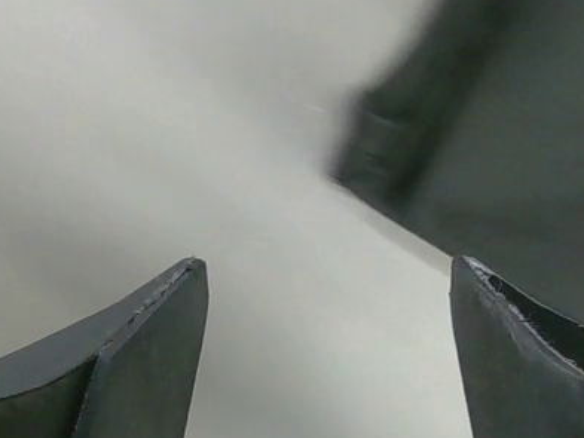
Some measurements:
hey which is further back, the surface at (354, 303) or the surface at (563, 183)
A) the surface at (354, 303) B) the surface at (563, 183)
A
Is the gap between the camera and the surface at (222, 306) smaller than 10 cm?
A) Yes B) No
B
If I'm looking through this camera, how far away is the surface at (352, 361)?
A) 116.7 cm B) 26.2 cm C) 55.3 cm D) 246.6 cm
B
Any idea how far the surface at (309, 140) is from the surface at (354, 303)?
A) 7.5 cm B) 11.8 cm
A
Estimate, in the real 3D scene, the distance from the surface at (398, 233) to the surface at (222, 306).
A) 18.1 cm B) 38.1 cm C) 80.2 cm D) 8.6 cm
D
Estimate how far from the lens the surface at (309, 140) is.
A) 55.2 cm B) 25.2 cm
B
